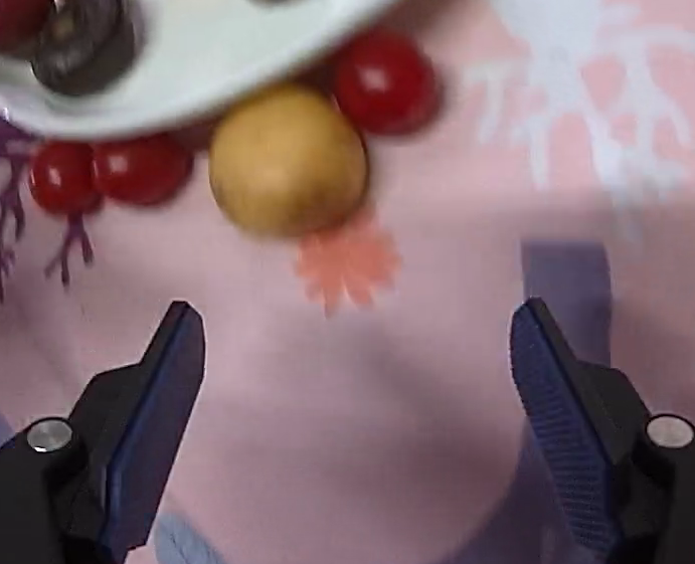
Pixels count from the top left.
[request] Please tell me whether point (376, 438) or point (52, 364) is farther from the camera.
[reply] point (52, 364)
[request] Depth of point (85, 343) minus depth of point (415, 488) in centimetres?
[reply] 4.5cm
[request] Compute the depth of point (601, 340) in camera coordinates. [centimetres]
[reply] 15.3cm
[request] Point (43, 288) — depth in centimetres?
[reply] 21.8cm
